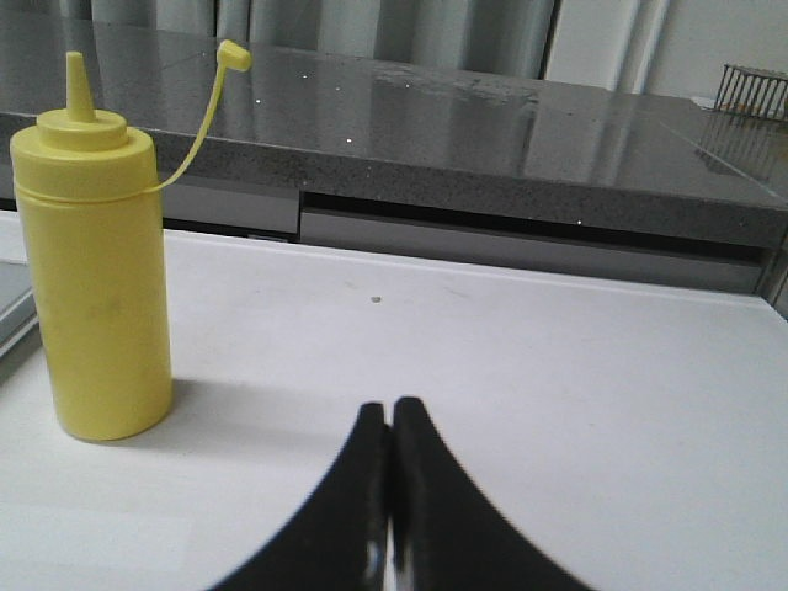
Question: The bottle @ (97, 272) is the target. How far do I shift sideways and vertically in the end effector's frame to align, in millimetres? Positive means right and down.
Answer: (-143, 27)

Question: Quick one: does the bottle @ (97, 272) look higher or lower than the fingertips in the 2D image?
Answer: higher

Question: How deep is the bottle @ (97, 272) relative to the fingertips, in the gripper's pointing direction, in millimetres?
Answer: 174

